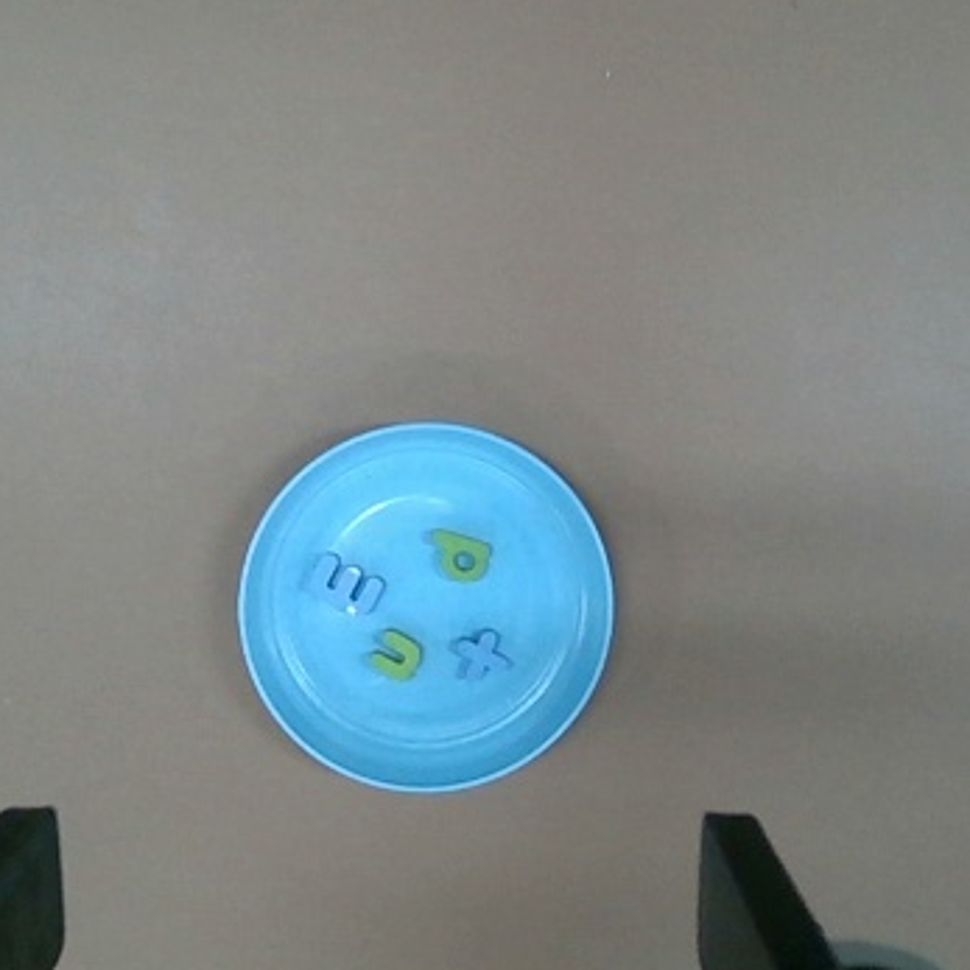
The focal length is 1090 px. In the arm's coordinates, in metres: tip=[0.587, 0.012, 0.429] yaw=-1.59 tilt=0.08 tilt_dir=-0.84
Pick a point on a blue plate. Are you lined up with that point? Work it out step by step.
Blue plate: pixel (429, 577)
Where the gripper would land: (387, 550)
Offset right in the picture ≈ 0.022 m
Offset up in the picture ≈ -0.016 m
Picture right, in the arm's axes = (cos(yaw), sin(yaw)) = (cos(-1.59), sin(-1.59)) = (-0.019, -1.000)
Picture up, in the arm's axes = (-sin(yaw), cos(yaw)) = (1.000, -0.019)
Move = offset right × picture right + offset up × picture up = 0.022 × (-0.019, -1.000) + (-0.016) × (1.000, -0.019) = (-0.016, -0.022) m
Goal = tip + move = (0.587, 0.012) + (-0.016, -0.022) = (0.571, -0.010) m
Distance to move = √((-0.016)² + (-0.022)²) = 0.027 m
Lined up (within 0.02 m)? 0.027 ≥ 0.02, so no
